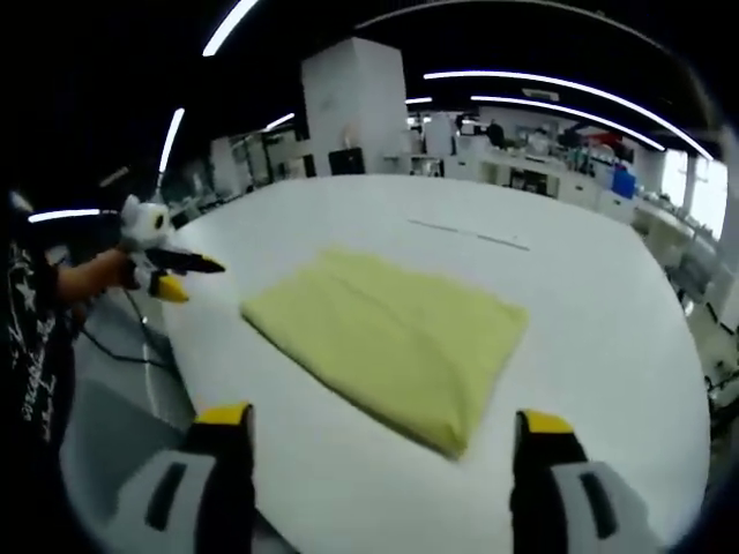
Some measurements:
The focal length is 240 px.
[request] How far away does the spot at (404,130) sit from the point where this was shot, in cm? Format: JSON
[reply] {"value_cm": 216.9}
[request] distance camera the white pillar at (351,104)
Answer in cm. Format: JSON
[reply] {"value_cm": 215.8}
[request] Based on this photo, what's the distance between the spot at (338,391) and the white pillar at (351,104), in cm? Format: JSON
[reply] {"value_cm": 306.4}
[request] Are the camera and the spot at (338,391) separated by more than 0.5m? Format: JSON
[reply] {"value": false}
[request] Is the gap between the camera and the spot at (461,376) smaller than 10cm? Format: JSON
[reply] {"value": false}
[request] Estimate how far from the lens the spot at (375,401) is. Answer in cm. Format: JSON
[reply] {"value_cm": 21.5}
